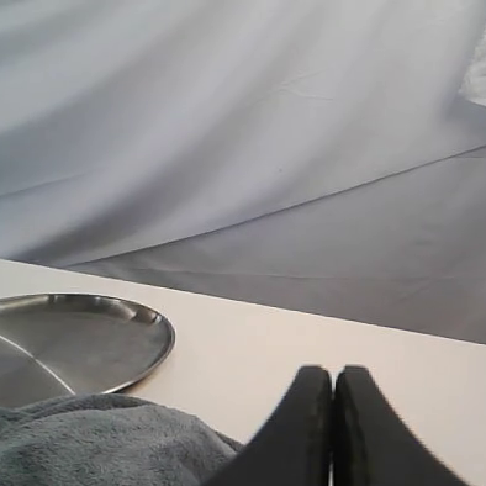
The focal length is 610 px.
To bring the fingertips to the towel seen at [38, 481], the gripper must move 5.3 inches left, 4.8 inches down and 5.5 inches forward.
